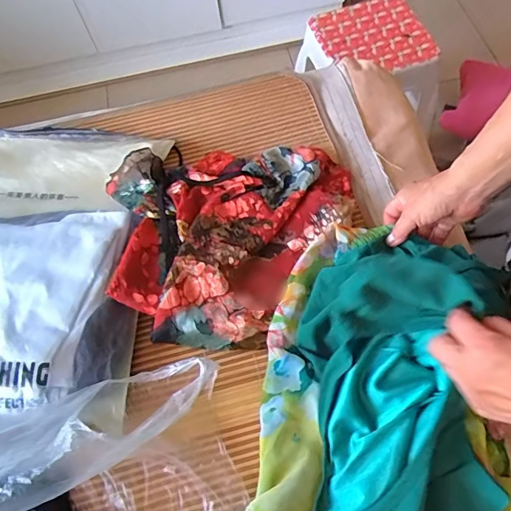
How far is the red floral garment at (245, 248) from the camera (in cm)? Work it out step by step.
Endpoints: (107, 191), (352, 191)
True size ≈ 31.0 cm
Size in pixels = 352 − 107 = 245 px
Focal length ≈ 430 px
Depth = focal length × true size / size in pixels = 430 × 31.0 / 245 = 54.4 cm
